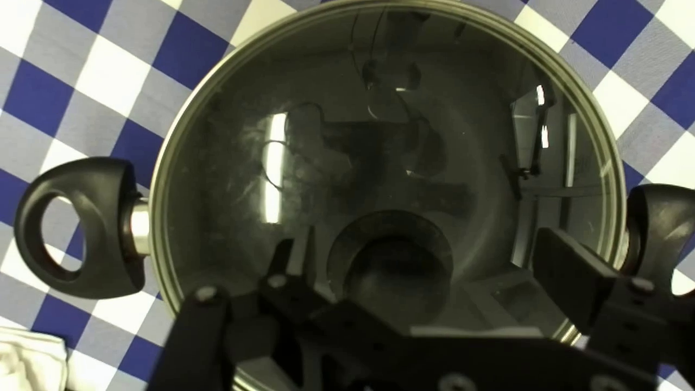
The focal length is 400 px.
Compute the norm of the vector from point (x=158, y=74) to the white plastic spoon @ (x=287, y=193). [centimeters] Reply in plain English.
I can't tell, because I don't see any white plastic spoon.
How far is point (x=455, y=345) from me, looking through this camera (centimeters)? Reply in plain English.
From the viewpoint of this photo, point (x=455, y=345) is 9.3cm away.
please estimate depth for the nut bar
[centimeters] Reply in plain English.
I'd need a view that shows the nut bar, and this one doesn't.
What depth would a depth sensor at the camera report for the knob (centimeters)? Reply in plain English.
The knob appears at a camera distance of 16.2cm.
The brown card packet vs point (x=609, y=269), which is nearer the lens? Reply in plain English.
I don't see the brown card packet anywhere in the frame.
